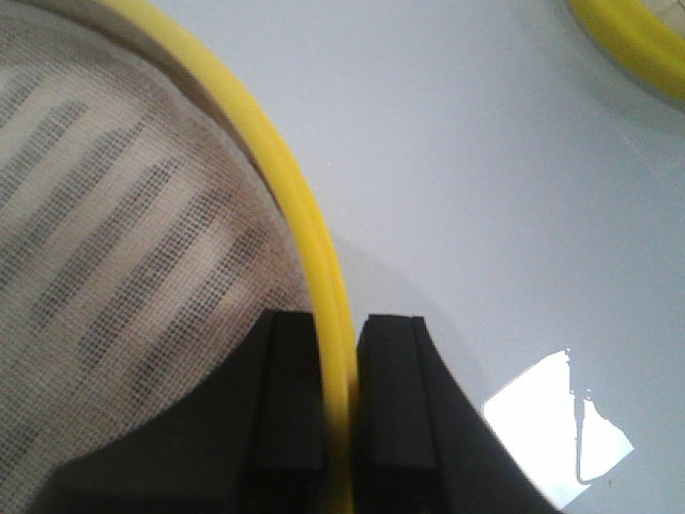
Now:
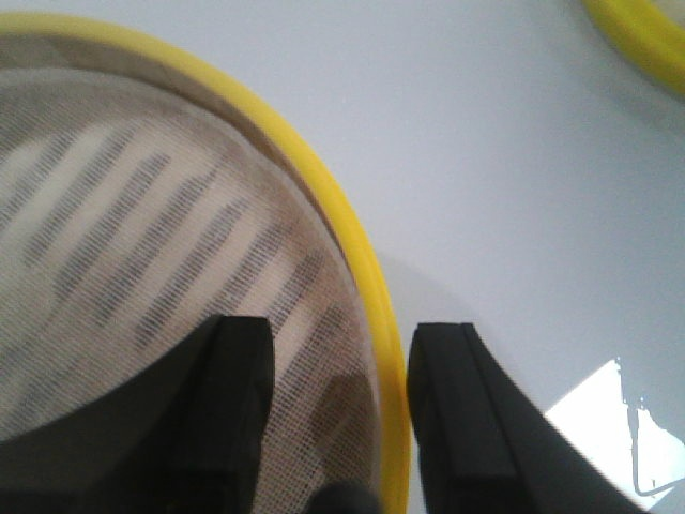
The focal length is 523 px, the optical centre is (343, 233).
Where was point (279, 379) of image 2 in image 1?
hidden
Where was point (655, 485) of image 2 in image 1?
[596, 476]
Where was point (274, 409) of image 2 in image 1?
hidden
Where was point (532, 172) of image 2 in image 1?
[496, 158]
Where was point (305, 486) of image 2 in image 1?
hidden
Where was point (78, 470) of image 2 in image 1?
on the gripper
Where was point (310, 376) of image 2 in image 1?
hidden
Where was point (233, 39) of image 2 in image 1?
out of view
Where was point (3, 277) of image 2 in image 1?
out of view
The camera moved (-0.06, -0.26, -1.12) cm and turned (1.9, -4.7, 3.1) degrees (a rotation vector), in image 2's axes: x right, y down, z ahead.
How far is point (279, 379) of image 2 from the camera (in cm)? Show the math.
Match in image 1: hidden, so can't triangulate
Depth by eye ≈ 19.7 cm
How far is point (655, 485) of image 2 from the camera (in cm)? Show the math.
Match in image 1: (596, 476)
Lens distortion: small
With the camera's turn undone = (596, 476) rotated by (-1.9, 4.7, -3.1) degrees = (670, 493)
Parallax in x = 670 - 655 = 15 px
Pixels from centre = 670 - 343 = 327 px
Depth = (focal length * move right - pixels from centre * move ahead) / parallax = (523 * (-0.06) - 327 * (-1.12)) / 15 = (-31.38 - (-366.24)) / 15 = 334.86 / 15 = 22.3 cm
